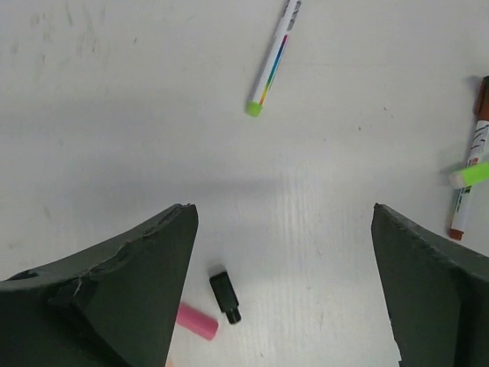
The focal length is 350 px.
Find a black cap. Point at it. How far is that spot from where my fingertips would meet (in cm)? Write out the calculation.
Where the fingertips would meet: at (282, 212), depth: about 14.9 cm
Black cap: at (222, 286), depth: about 22.7 cm
Ahead = object depth - fingertip depth = 22.7 - 14.9 = 7.8 cm
Right of the fingertips: about -4.0 cm
Down from the fingertips: about 5.8 cm
Total distance = sqrt(ahead^2 + right^2 + down^2) = sqrt(7.8^2 + (-4.0)^2 + 5.8^2) = 10.5 cm
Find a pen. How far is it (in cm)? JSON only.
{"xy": [259, 94], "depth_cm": 24.0}
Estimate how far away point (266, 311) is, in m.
0.243
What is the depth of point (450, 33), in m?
0.284
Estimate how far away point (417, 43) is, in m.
0.277
